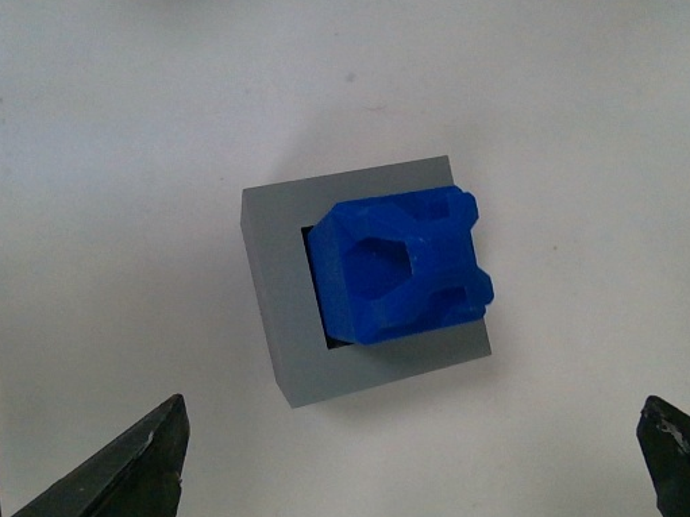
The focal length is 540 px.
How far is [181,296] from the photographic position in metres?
0.280

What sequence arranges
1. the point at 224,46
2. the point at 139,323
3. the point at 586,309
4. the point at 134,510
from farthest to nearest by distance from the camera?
1. the point at 586,309
2. the point at 224,46
3. the point at 139,323
4. the point at 134,510

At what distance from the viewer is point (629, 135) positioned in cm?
36.0

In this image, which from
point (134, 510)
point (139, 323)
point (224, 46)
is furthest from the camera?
point (224, 46)

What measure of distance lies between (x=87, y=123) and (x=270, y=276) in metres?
0.145

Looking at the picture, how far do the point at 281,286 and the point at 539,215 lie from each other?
193 millimetres

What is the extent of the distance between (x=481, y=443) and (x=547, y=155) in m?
0.183

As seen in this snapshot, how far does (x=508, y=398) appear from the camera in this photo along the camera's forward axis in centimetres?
31.2

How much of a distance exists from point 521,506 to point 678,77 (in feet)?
1.023

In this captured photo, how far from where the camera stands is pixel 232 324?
283 millimetres

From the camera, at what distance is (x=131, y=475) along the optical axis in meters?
0.077

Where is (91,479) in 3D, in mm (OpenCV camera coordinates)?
(-36, 31, 75)

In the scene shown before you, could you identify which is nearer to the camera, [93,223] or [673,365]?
[93,223]

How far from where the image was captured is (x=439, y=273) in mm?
146

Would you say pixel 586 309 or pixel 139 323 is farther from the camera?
pixel 586 309

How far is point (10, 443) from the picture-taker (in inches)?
9.98

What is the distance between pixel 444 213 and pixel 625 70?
0.291 meters

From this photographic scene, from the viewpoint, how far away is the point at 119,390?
0.875ft

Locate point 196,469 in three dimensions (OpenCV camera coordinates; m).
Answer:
(-0.075, 0.107, 0.267)

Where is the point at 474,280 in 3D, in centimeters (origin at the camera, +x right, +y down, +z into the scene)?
(3.6, 0.6, 15.0)

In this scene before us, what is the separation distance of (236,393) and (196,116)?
5.85 inches

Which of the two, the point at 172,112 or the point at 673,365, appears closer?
the point at 172,112

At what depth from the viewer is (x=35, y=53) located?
280 millimetres
